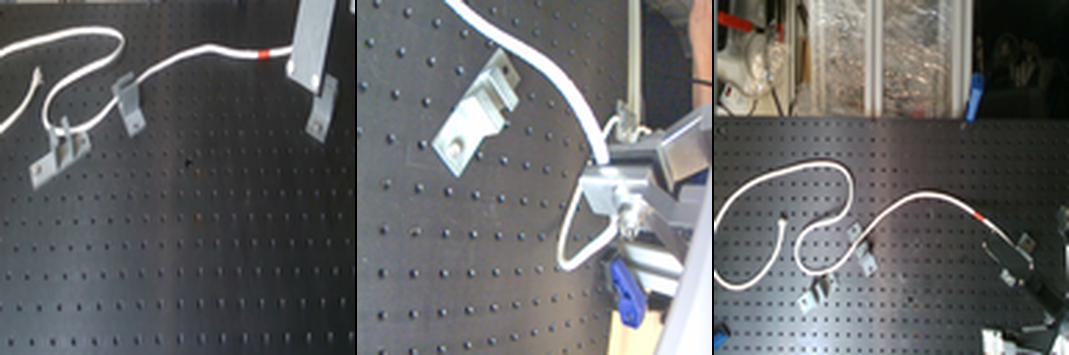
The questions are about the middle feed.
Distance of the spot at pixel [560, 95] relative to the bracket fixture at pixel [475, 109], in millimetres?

Roughly 110 millimetres

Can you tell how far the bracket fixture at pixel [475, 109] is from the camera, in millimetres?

Roughly 216 millimetres

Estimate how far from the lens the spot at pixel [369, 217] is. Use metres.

Roughly 0.185 metres

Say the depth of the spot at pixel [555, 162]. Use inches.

Roughly 11.5 inches

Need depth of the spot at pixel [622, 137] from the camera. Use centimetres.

Roughly 35.7 centimetres

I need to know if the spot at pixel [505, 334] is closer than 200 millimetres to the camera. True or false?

False

